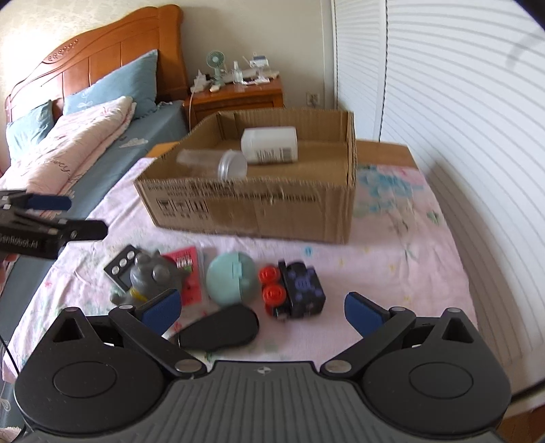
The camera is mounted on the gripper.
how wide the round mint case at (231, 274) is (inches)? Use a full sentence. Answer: The estimated width of the round mint case at (231, 274) is 2.0 inches.
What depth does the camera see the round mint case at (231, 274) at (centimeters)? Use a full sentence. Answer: The distance from the camera to the round mint case at (231, 274) is 23.4 centimeters.
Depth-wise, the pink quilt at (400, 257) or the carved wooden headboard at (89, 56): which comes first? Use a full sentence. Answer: The pink quilt at (400, 257) and the carved wooden headboard at (89, 56) differ in depth, and the closer of them is the pink quilt.
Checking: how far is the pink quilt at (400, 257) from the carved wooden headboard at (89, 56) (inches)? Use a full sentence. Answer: The carved wooden headboard at (89, 56) lies at a distance from the pink quilt at (400, 257) of about 70.7 inches.
